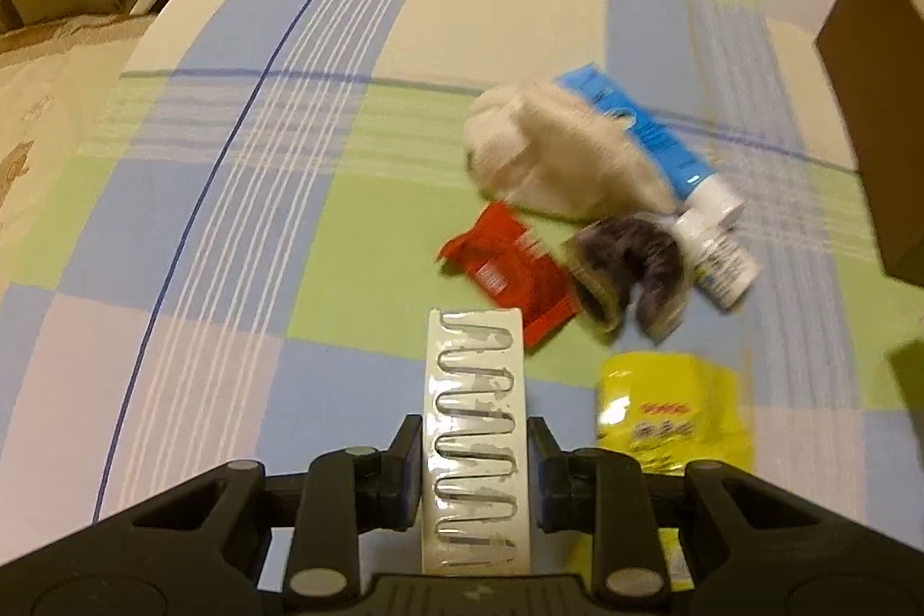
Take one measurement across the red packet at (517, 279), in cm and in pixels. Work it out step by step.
Real size ≈ 6.0 cm
Edges: (467, 231), (564, 325)
Size in pixels = √((564 - 467)² + (325 - 231)²) = 135 px
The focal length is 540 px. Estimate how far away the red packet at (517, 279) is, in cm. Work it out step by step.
Distance from the camera = focal length · real size / size in pixels = 540 · 6.0 / 135 = 24.0 cm
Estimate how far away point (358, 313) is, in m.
0.242
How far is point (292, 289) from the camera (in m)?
0.245
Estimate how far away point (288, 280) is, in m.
0.247
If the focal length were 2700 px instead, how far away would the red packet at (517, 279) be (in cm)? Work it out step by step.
Distance from the camera = focal length · real size / size in pixels = 2700 · 6.0 / 135 = 120.0 cm
